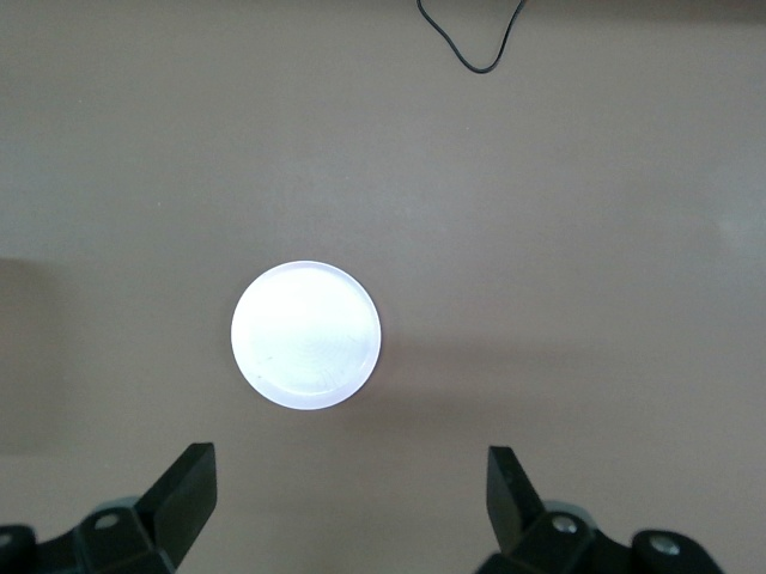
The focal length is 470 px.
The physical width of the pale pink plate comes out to 7.4in.
